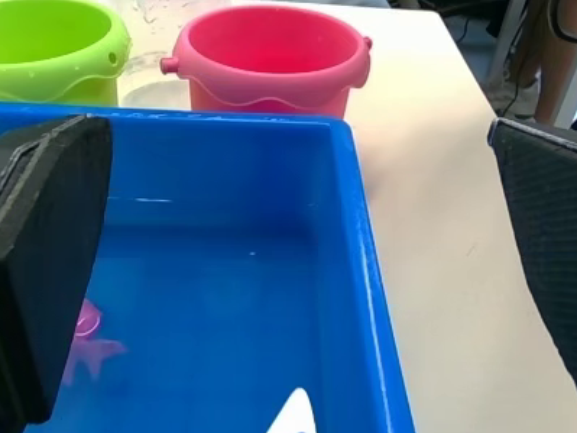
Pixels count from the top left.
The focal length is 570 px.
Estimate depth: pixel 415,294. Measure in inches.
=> Approximately 12.0 inches.
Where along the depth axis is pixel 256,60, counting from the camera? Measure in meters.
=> Maybe 0.378 meters.
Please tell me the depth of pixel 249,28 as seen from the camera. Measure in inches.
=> That's 14.5 inches.
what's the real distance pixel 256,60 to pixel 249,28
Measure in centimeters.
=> They're about 2.2 centimeters apart.
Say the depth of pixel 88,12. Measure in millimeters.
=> It's roughly 354 millimeters from the lens.
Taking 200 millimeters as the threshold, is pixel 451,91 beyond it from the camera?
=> Yes
